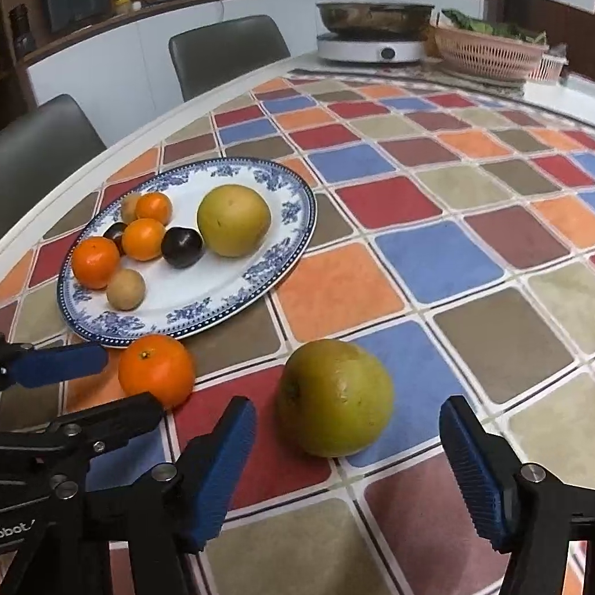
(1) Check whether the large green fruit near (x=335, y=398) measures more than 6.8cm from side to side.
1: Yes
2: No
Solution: 2
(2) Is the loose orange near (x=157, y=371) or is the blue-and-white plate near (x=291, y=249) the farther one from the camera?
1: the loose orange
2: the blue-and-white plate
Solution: 2
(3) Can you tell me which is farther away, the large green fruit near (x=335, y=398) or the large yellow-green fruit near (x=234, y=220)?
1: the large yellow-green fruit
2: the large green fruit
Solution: 1
